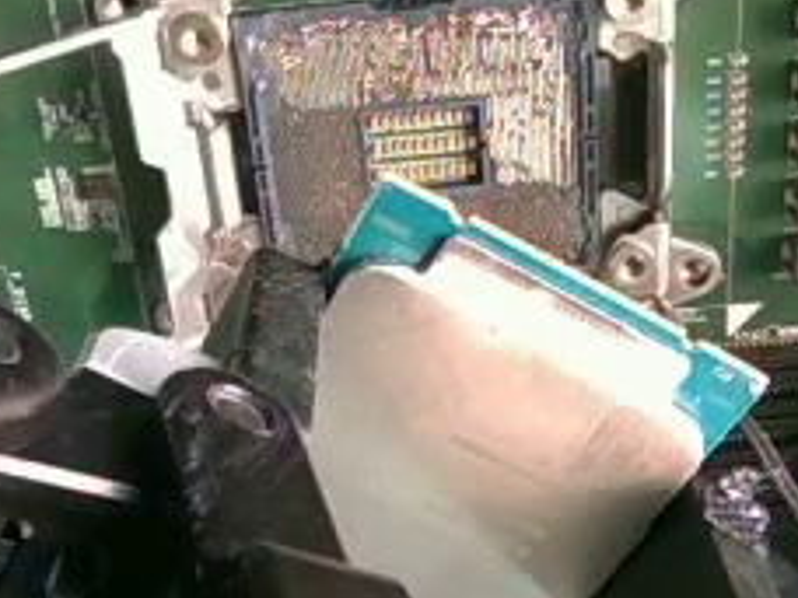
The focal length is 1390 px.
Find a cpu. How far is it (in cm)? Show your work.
Position in the image: (495, 431)
Edge pixels: (319, 356), (641, 534)
Apparent span = sqrt((641 - 319)^2 + (534 - 356)^2) = 368 px
Physical span ≈ 3.8 cm
Depth = focal length * physical span / apparent span = 1390 * 3.8 / 368 = 14.4 cm
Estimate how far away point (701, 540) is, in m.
0.138
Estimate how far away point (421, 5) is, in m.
0.224
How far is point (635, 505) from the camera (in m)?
0.141
